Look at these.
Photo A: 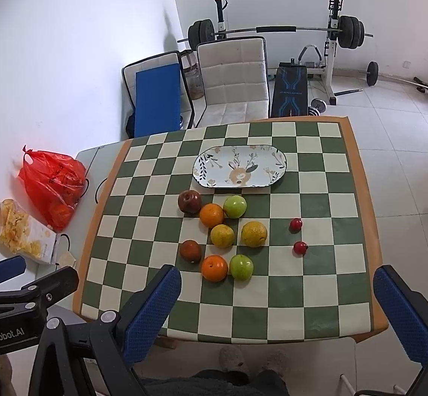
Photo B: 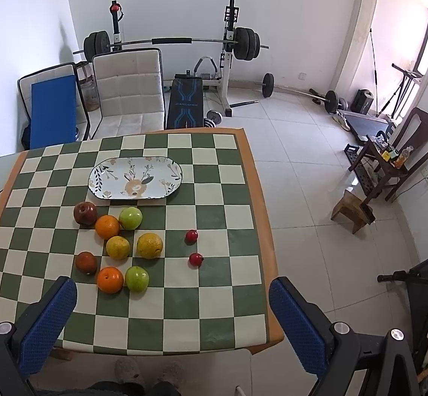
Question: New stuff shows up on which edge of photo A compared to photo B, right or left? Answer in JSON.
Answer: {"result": "left"}

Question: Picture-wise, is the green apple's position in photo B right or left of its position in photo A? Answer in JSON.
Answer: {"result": "left"}

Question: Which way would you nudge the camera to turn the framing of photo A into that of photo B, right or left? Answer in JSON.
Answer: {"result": "right"}

